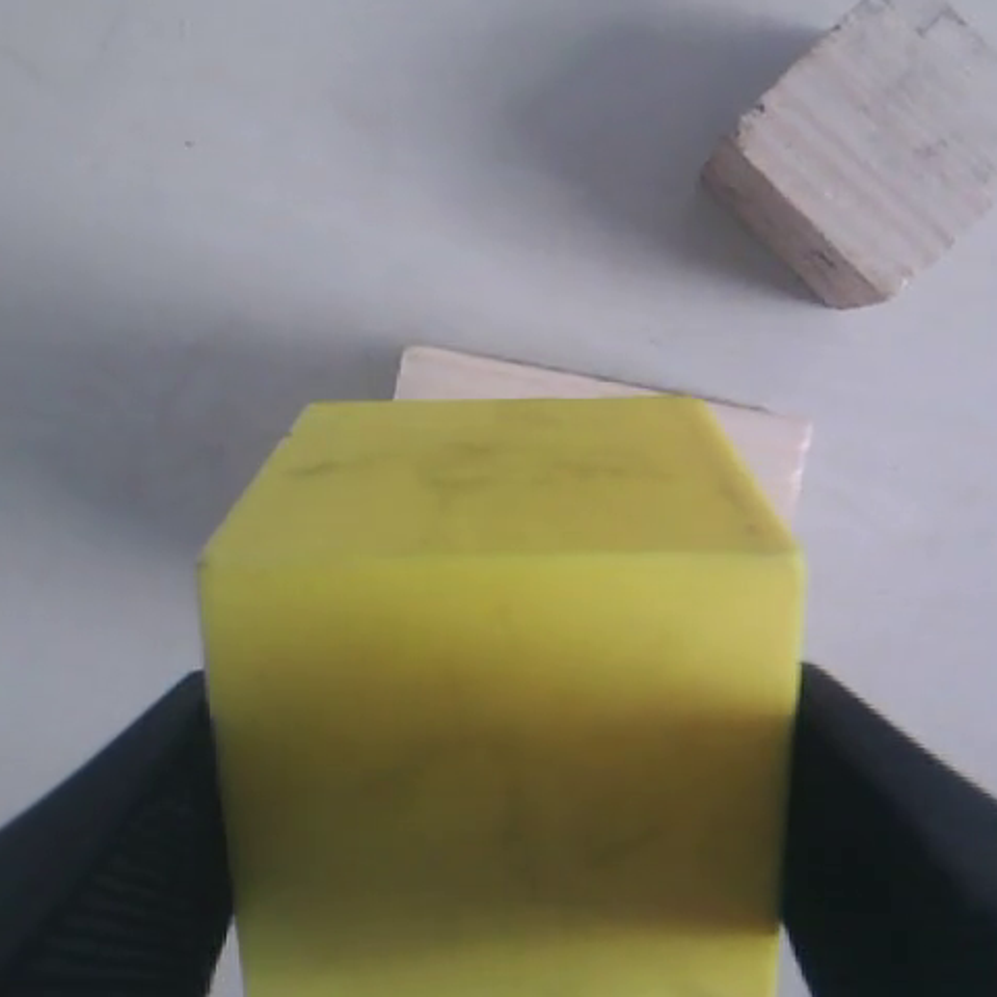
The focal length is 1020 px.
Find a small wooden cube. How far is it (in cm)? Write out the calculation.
Location: (900, 125)
Opposite edges: (798, 64), (962, 232)
Size in the image = √((962 − 798)² + (232 − 64)²) = 235 px
Physical size ≈ 4.9 cm
Depth = focal length × physical size / size in the image = 1020 × 4.9 / 235 = 21.3 cm
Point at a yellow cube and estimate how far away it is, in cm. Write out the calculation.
Location: (503, 624)
Opposite edges: (210, 697), (794, 697)
Size in the image = 794 − 210 = 584 px
Physical size ≈ 5.4 cm
Depth = focal length × physical size / size in the image = 1020 × 5.4 / 584 = 9.4 cm
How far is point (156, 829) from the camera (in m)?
0.09
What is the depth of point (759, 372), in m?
0.27
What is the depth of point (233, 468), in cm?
29.5
